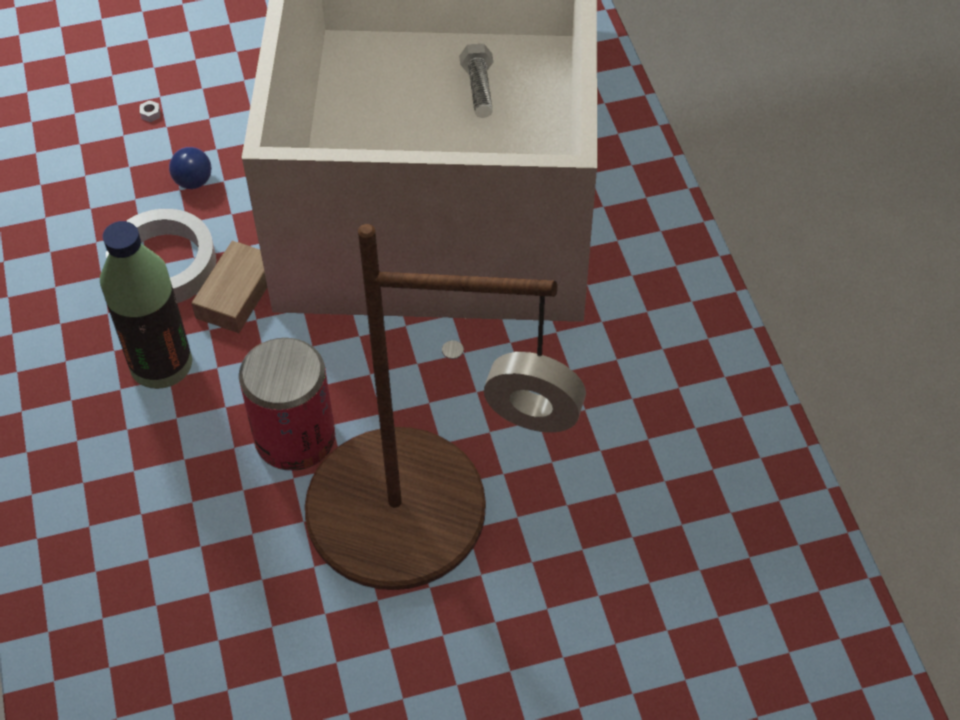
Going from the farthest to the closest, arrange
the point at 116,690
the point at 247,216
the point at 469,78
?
the point at 469,78 > the point at 247,216 > the point at 116,690

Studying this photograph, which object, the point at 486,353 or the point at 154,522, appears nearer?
the point at 154,522

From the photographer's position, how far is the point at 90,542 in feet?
4.335

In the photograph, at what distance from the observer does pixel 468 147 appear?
62.11 inches

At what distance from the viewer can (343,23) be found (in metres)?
1.668

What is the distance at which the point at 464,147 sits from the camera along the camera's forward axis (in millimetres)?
1578

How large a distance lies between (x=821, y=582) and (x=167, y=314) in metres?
0.615

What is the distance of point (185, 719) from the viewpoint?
1.230 metres

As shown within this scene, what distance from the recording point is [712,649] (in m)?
1.262

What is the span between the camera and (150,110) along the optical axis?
1.613m

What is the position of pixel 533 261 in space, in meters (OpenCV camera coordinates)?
(0.049, -0.090, 1.380)

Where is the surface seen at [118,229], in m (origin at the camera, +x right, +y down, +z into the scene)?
(-0.304, -0.110, 1.275)

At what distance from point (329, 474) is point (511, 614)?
206mm

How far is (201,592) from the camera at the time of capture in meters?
1.294

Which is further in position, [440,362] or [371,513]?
[440,362]

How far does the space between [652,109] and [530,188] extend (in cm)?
36.4

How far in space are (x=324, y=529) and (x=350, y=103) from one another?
20.38 inches

